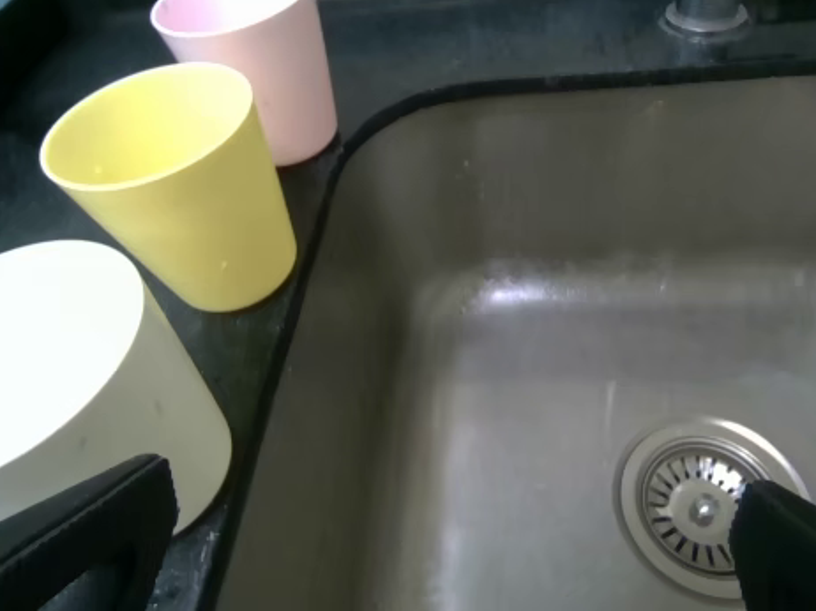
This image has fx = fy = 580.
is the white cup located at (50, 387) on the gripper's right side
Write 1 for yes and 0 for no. 0
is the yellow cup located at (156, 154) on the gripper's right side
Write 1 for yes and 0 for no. 0
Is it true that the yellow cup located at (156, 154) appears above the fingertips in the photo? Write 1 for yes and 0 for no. 1
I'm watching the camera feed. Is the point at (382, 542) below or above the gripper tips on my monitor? below
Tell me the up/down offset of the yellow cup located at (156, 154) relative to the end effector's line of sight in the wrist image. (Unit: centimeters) 1.2 centimetres up
